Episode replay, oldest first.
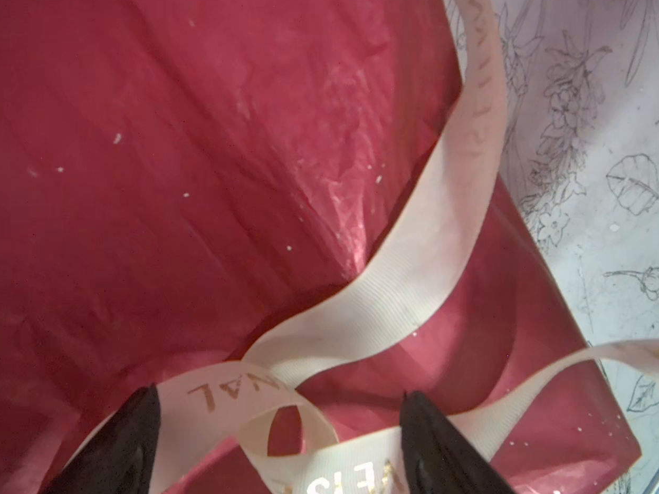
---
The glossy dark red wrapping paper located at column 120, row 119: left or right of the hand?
Left.
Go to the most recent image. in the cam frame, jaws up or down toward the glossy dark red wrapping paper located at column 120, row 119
Up.
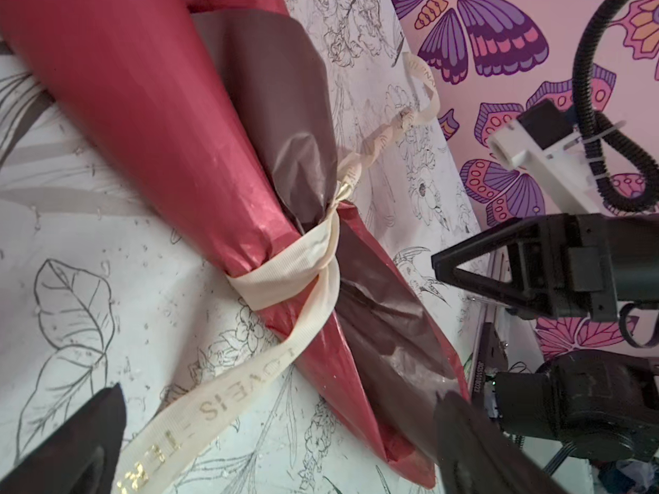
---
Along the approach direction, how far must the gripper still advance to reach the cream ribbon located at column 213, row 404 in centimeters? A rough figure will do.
Around 5 centimetres.
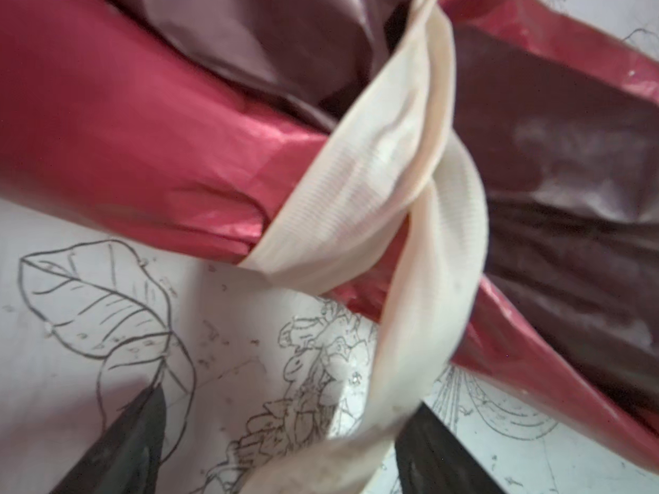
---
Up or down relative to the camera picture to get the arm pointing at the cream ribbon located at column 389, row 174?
Up.
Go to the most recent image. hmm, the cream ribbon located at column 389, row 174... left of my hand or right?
Right.
